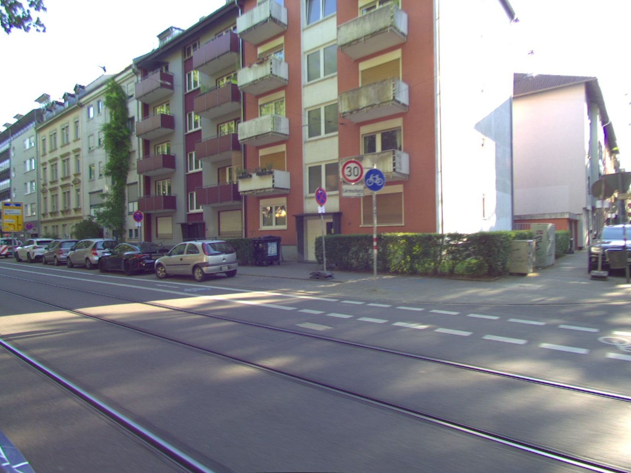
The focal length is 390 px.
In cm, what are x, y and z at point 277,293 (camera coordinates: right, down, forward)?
(-108, 157, 1121)

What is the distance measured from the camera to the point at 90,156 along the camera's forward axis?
36314 mm

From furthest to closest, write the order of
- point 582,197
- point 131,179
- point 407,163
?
point 131,179 → point 582,197 → point 407,163

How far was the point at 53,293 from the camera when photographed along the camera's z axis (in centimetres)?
1170

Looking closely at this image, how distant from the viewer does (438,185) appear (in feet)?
51.3

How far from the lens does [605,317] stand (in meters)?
7.07

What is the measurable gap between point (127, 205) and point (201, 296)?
81.2 feet

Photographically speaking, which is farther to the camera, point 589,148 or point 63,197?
point 63,197

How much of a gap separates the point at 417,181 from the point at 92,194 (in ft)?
105

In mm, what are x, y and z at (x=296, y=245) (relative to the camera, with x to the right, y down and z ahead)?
(-937, 447, 19355)

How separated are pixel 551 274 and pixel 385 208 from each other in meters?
6.42

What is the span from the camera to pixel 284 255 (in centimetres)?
2054

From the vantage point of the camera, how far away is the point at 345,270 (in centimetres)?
1509

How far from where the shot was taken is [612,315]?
23.6ft

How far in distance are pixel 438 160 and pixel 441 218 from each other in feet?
7.30

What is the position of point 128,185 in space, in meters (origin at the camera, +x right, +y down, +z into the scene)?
(-15.25, -4.09, 31.51)

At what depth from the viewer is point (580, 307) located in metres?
8.09

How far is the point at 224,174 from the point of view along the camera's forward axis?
24.7 m

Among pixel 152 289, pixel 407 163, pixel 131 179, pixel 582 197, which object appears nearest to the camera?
pixel 152 289

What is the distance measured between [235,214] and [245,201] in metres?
1.86

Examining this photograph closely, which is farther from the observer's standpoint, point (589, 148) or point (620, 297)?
point (589, 148)

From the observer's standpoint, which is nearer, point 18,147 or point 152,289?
point 152,289

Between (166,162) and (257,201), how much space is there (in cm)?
968
